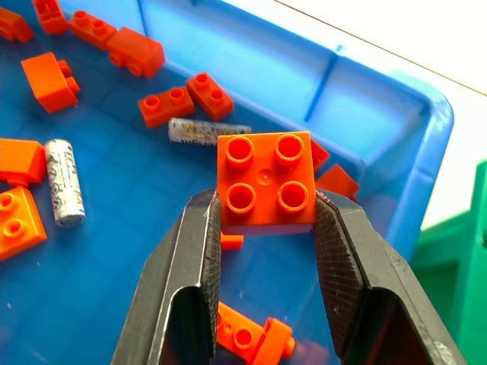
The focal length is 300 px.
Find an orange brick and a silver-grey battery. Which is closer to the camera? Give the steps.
Orange brick: at (266, 179), depth ≈ 9.9 cm
Silver-grey battery: at (66, 198), depth ≈ 15.1 cm
Compare the depths: 9.9 < 15.1
Closer: orange brick
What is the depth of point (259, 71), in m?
0.17
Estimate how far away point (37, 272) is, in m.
0.14
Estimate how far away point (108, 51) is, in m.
0.21
